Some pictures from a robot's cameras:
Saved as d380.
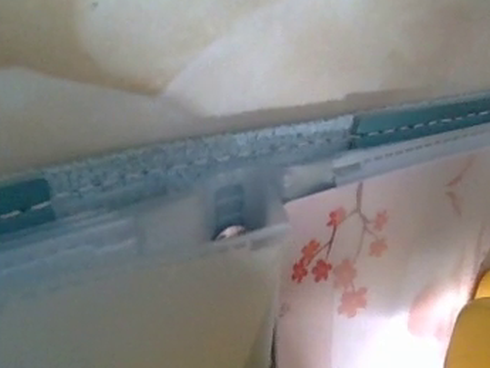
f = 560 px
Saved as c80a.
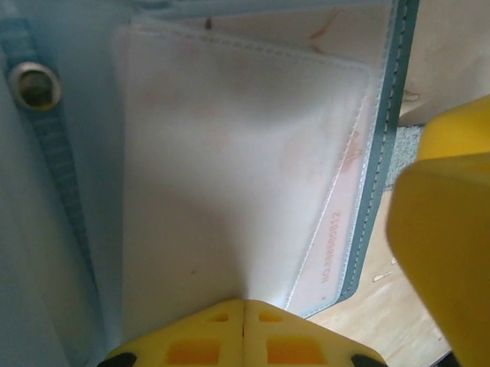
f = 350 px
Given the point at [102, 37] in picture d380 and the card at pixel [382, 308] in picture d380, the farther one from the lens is the card at pixel [382, 308] in picture d380.
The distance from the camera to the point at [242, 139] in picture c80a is 6.5 centimeters.
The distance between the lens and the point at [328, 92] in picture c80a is 7.2 centimeters.
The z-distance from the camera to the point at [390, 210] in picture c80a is 5.7 centimeters.
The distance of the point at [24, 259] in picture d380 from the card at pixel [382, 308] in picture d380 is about 5.7 centimeters.
